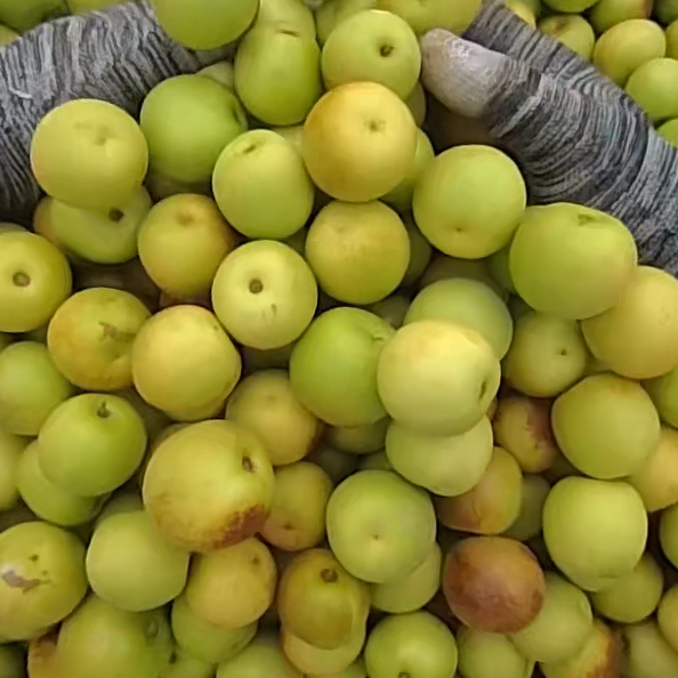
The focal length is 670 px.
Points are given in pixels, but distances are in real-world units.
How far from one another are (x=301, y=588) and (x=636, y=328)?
135 mm

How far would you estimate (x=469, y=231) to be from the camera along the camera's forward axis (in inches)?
8.03

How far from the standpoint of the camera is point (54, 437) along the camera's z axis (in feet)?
0.68

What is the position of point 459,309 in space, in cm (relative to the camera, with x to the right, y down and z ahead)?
(3.9, -0.9, 21.7)

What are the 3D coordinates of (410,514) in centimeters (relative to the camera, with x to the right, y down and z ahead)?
(2.3, 5.6, 21.3)

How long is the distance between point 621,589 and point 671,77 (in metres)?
0.24

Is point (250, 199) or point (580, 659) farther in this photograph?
point (580, 659)

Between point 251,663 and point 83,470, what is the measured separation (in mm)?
101

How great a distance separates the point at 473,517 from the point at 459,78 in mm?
146

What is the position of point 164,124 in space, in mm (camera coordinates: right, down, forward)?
(-54, -67, 210)

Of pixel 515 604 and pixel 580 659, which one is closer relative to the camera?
pixel 515 604

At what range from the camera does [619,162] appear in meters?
0.22

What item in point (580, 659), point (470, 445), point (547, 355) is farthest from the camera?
point (580, 659)

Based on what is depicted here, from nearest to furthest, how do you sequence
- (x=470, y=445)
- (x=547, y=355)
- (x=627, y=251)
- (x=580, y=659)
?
(x=627, y=251), (x=470, y=445), (x=547, y=355), (x=580, y=659)

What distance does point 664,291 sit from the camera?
0.21 metres

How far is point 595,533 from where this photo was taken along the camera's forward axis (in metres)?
0.22

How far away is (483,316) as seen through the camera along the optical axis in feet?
0.71

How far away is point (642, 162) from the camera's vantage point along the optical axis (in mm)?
224

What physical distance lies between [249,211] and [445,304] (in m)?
0.07

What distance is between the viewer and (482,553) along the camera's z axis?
233 mm

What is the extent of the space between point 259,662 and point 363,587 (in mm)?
59

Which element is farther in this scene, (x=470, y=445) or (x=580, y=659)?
(x=580, y=659)

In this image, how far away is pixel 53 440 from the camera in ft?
0.68
